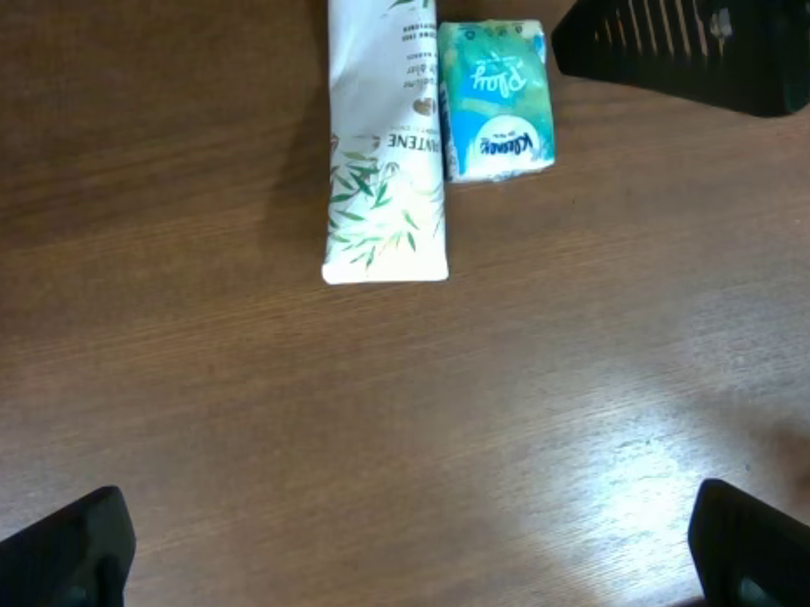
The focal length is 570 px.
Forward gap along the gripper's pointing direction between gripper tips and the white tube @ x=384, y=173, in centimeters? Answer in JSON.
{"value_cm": 19.4}
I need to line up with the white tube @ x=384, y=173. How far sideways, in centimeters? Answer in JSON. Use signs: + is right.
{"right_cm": -1.4}
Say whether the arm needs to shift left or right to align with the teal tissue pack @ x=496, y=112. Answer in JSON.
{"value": "right"}
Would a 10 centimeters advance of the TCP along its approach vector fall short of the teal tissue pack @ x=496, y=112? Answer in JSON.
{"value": true}
